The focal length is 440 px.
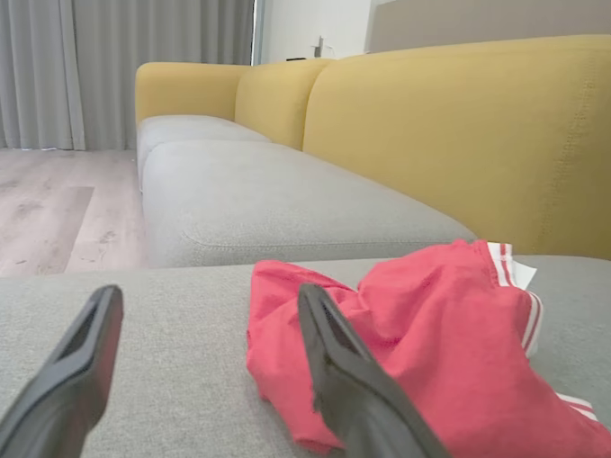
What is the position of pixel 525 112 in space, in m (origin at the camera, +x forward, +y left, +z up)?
(0.844, -0.362, 0.193)

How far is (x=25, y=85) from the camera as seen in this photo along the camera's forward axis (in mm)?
2993

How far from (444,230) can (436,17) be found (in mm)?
1019

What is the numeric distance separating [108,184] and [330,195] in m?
1.74

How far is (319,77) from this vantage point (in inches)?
66.36

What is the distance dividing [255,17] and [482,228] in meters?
3.10

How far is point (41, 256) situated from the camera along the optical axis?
1293 mm

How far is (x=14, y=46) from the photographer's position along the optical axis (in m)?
2.89

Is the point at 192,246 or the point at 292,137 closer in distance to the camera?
the point at 192,246

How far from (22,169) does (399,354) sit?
284.9cm

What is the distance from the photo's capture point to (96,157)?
2961mm

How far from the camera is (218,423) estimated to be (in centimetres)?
23.9

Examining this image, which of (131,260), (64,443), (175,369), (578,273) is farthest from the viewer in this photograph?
(131,260)

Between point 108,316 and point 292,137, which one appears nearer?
point 108,316

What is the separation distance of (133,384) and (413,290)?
0.18m

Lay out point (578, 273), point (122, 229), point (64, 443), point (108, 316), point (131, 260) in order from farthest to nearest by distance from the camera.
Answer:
point (122, 229)
point (131, 260)
point (578, 273)
point (108, 316)
point (64, 443)

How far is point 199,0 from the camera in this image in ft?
10.87

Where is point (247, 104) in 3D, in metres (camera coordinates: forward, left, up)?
(2.453, 0.319, 0.681)

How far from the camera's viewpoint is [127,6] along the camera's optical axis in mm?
3134

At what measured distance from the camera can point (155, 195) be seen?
41.29 inches

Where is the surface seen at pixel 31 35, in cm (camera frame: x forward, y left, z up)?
(291.9, 196.1, 142.6)

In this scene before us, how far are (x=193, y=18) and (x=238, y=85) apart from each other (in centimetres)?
105.0
